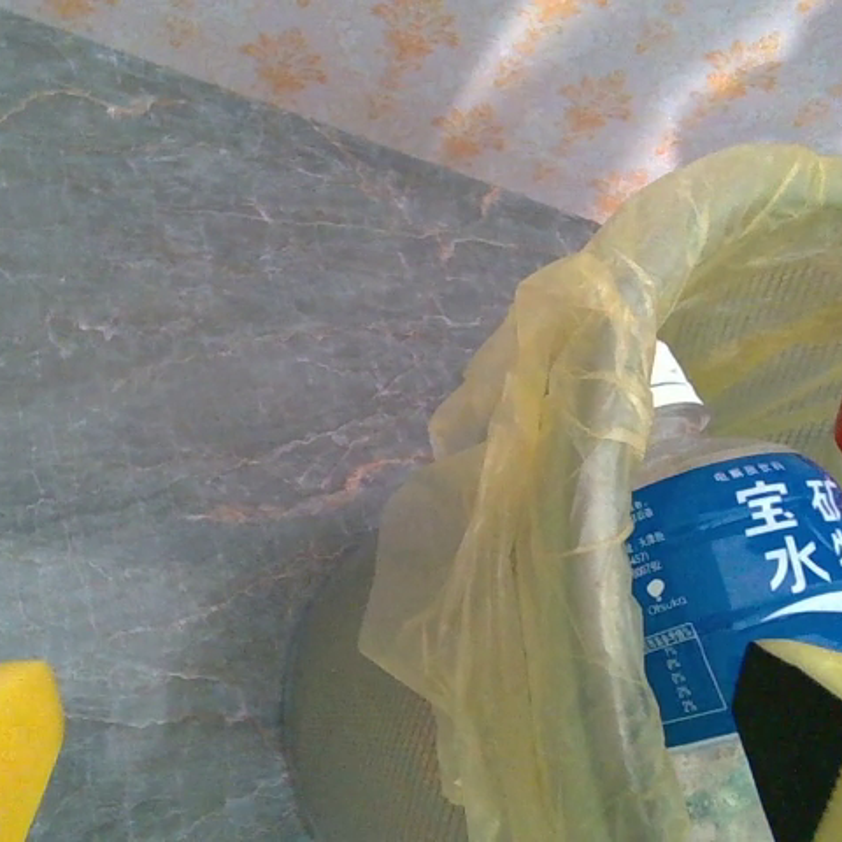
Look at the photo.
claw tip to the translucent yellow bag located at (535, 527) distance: 4.3 cm.
